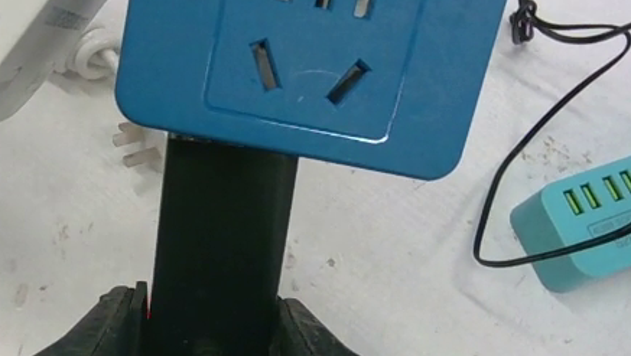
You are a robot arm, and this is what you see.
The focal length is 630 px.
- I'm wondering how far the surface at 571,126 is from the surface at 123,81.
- Approximately 0.32 m
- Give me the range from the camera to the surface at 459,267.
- Approximately 0.33 m
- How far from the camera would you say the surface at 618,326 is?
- Approximately 0.33 m
